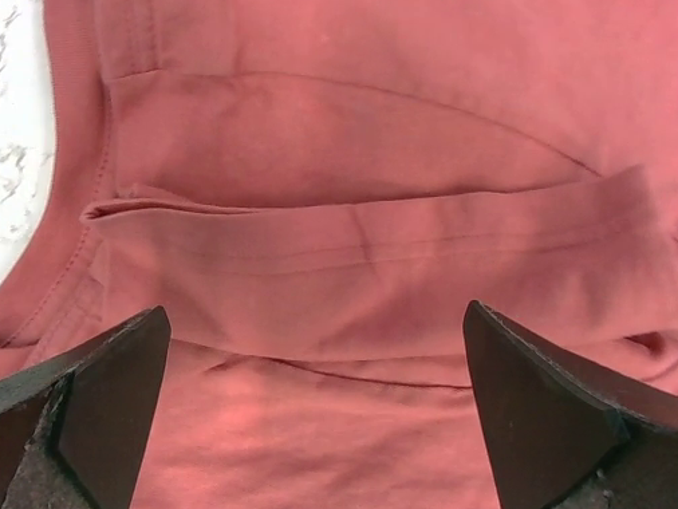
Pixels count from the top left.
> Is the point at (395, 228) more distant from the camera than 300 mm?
no
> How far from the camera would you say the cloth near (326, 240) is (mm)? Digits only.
188
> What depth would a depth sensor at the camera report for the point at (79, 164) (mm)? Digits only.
181
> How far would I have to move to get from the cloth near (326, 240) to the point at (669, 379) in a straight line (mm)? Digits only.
142
